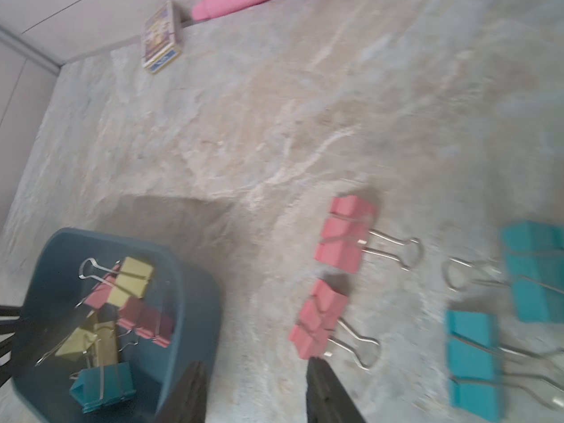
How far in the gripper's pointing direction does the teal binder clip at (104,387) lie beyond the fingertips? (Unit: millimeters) It's 117 millimeters.
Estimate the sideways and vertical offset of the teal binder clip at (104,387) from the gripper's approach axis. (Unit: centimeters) The in-plane displacement from the gripper axis to the teal binder clip at (104,387) amounts to 14.5 centimeters left and 18.5 centimeters down.
